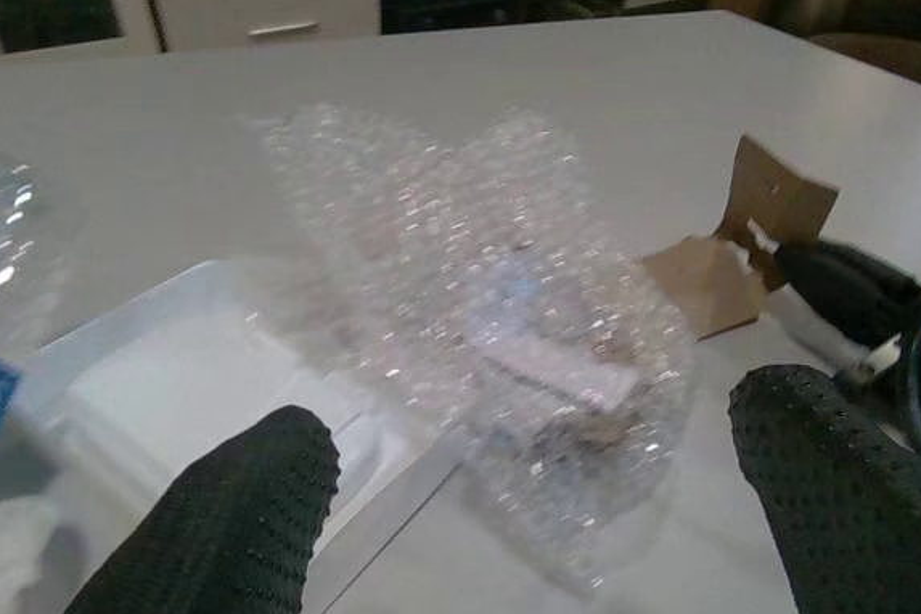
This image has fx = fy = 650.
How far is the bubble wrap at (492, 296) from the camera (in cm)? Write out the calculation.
Actual size ≈ 19.6 cm
Edges: (297, 112), (667, 460)
Apparent size = √((667 − 297)² + (460 − 112)²) = 508 px
Depth = focal length × actual size ÷ apparent size = 650 × 19.6 ÷ 508 = 25.1 cm
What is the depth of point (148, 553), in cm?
6.4
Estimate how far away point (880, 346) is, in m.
0.277
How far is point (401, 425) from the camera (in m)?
0.224
